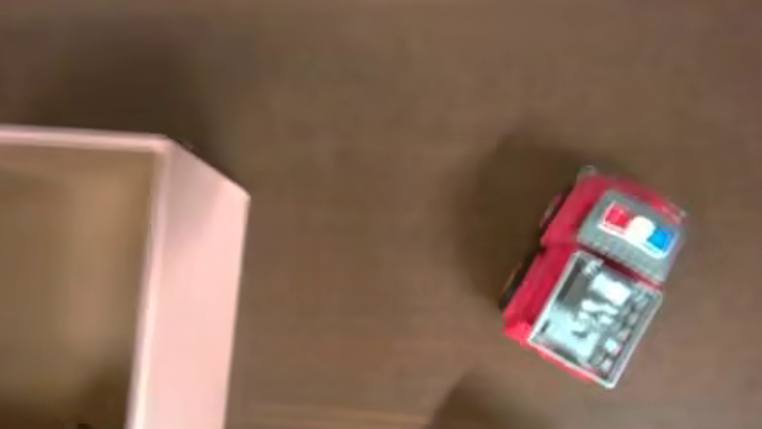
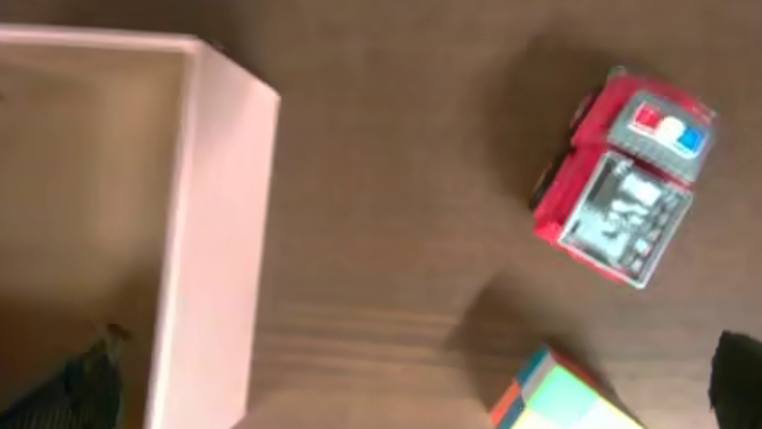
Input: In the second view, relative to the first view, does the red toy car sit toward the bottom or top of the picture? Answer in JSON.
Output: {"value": "top"}
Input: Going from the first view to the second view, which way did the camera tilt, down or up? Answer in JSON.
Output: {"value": "down"}
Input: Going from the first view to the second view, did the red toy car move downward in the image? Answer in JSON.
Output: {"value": "no"}
